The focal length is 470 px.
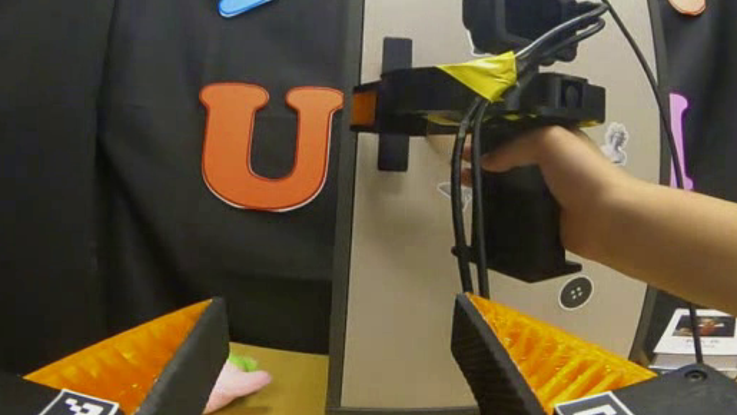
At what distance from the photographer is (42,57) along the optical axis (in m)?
0.693

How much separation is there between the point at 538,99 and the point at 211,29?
0.851 m

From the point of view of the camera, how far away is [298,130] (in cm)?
88.8

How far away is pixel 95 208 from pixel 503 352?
0.987 meters

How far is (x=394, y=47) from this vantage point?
0.443 m

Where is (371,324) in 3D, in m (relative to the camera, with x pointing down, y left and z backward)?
(0.143, -0.004, -0.479)

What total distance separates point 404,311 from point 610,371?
38.6 cm

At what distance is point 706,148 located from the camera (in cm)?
88.4

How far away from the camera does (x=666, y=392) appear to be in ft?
0.259

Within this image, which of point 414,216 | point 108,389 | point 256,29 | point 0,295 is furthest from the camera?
point 256,29

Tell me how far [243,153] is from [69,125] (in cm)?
38.4

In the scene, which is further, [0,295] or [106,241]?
[106,241]

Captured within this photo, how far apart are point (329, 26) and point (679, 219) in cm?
84.6

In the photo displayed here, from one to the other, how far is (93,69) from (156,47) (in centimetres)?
15.5

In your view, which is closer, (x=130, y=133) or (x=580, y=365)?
(x=580, y=365)

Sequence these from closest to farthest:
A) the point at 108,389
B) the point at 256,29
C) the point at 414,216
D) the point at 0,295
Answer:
1. the point at 108,389
2. the point at 414,216
3. the point at 0,295
4. the point at 256,29

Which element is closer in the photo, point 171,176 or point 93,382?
point 93,382

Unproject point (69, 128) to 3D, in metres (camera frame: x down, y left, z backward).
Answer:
(-0.149, 0.616, -0.790)

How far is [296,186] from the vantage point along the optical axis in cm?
90.2

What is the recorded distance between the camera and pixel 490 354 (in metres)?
0.124

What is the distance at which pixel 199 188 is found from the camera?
90.4 cm

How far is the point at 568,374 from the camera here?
0.104 m

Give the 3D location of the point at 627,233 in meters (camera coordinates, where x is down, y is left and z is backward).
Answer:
(0.026, -0.148, -0.238)
